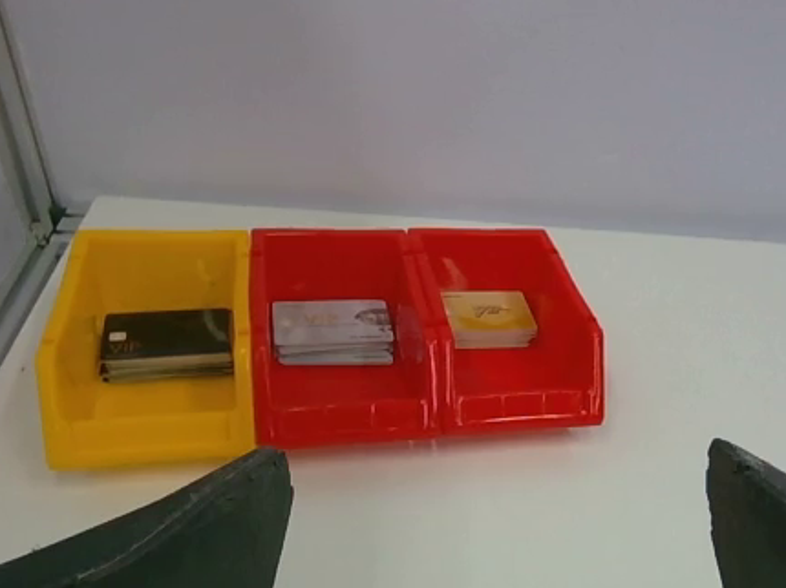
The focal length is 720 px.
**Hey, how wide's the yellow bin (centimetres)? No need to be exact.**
That'd be about 13 cm.

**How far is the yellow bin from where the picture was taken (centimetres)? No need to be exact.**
It's 45 cm away.

